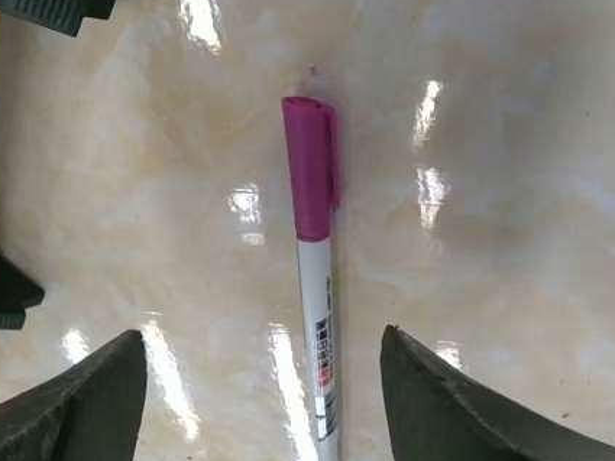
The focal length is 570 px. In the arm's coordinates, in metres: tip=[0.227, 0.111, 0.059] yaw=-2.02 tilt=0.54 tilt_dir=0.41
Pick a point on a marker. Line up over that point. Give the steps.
Marker: pixel (317, 302)
Where the gripper would land: (322, 264)
Error right in the image ~ -0.002 m
Error up in the image ~ -0.015 m
Image right, in the arm's axes = (cos(yaw), sin(yaw)) = (cos(-2.02), sin(-2.02)) = (-0.434, -0.901)
Image up, in the arm's axes = (-sin(yaw), cos(yaw)) = (0.901, -0.434)
Move = error right * image right + error up * image up = -0.002 * (-0.434, -0.901) + (-0.015) * (0.901, -0.434) = (-0.013, 0.008) m
New position = tip + move = (0.227, 0.111) + (-0.013, 0.008) = (0.214, 0.119) m
Distance to move = sqrt((-0.013)**2 + 0.008**2) = 0.015 m
Lined up to begin with (within 0.02 m)? 0.015 < 0.02, so yes
